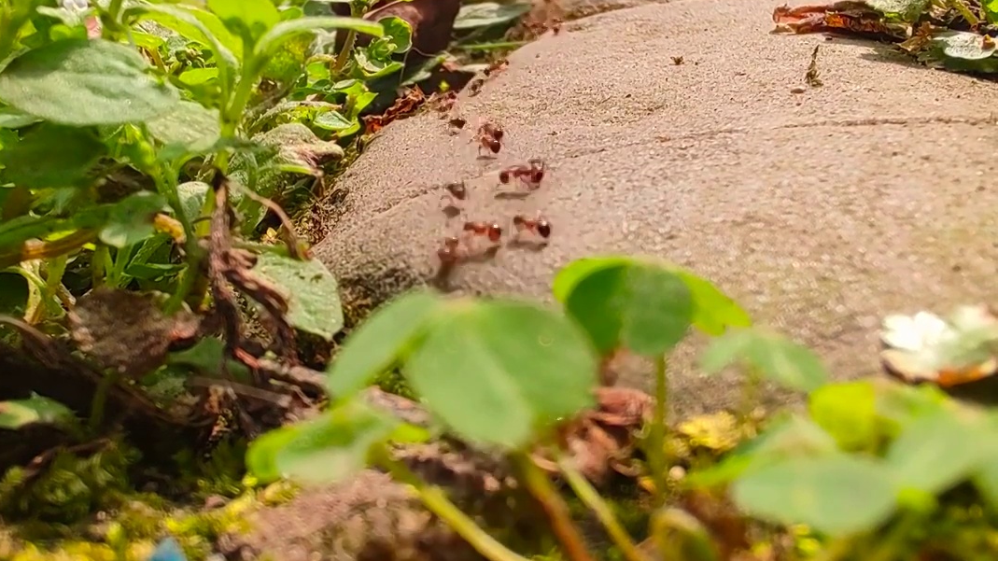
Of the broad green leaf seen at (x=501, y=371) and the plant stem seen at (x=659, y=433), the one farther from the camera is the plant stem.
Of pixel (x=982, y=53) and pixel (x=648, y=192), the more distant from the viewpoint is pixel (x=982, y=53).
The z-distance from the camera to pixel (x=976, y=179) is 5.9 inches.
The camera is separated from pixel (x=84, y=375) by 5.6 inches.
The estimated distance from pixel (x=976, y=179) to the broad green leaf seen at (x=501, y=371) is 3.1 inches.
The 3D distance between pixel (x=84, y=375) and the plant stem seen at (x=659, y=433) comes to 2.4 inches.
